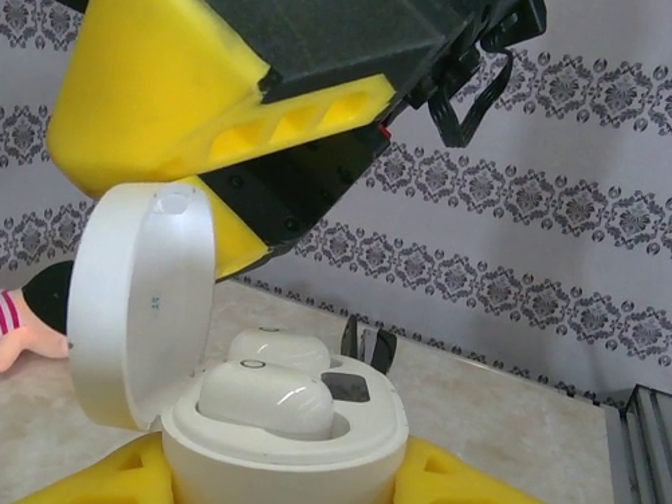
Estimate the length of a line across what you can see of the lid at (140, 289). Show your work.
Actual size ≈ 3.6 cm
Edge pixels: (123, 426), (155, 183)
Apparent size = sqrt((155 - 123)^2 + (426 - 183)^2) = 245 px
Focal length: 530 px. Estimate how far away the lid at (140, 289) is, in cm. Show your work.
Depth = focal length * actual size / apparent size = 530 * 3.6 / 245 = 7.8 cm
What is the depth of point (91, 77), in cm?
8.6
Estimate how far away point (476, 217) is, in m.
0.703
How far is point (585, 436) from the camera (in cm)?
55.9
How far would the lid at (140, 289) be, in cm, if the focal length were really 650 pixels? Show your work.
Depth = focal length * actual size / apparent size = 650 * 3.6 / 245 = 9.6 cm
